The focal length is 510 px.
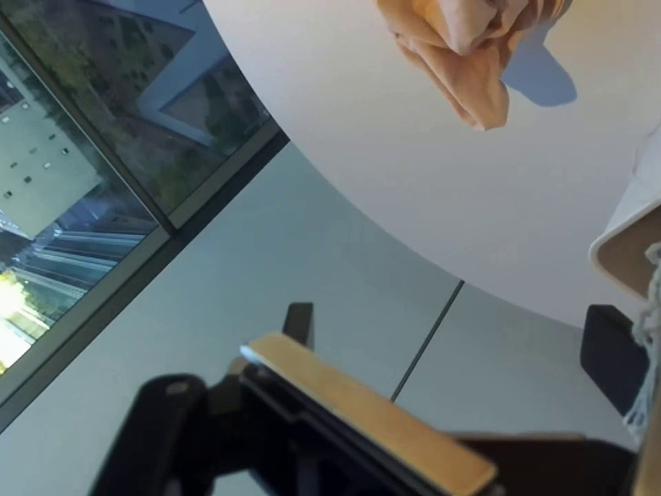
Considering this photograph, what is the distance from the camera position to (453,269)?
0.756 m

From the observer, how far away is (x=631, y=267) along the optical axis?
0.346 metres

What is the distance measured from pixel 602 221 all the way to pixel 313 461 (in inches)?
20.42

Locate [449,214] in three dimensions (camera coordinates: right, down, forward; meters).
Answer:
(0.159, -0.044, 0.663)

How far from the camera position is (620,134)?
437mm

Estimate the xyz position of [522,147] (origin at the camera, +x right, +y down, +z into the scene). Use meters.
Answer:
(0.198, -0.104, 0.513)

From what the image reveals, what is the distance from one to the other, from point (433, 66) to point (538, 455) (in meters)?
0.406

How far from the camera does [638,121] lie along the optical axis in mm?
419

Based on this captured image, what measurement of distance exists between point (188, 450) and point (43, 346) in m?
1.926

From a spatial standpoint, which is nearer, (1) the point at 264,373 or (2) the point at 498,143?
(1) the point at 264,373

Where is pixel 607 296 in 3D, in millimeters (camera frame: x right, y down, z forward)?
(336, 59, 596)

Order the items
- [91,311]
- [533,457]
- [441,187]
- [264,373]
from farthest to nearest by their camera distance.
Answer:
[91,311], [441,187], [264,373], [533,457]

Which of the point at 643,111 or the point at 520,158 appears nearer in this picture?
the point at 643,111

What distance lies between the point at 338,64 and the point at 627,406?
1.697ft

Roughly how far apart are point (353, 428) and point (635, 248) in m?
0.344

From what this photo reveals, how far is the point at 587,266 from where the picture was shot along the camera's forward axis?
1.901 ft

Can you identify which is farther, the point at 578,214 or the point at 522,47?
the point at 578,214

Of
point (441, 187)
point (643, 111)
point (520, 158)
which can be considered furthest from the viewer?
point (441, 187)

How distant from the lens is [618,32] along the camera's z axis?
1.243 ft

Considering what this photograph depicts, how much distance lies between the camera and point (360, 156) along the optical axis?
0.684 metres

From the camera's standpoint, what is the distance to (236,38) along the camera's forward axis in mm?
657

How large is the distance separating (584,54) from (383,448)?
428 mm

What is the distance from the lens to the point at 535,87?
0.454 metres
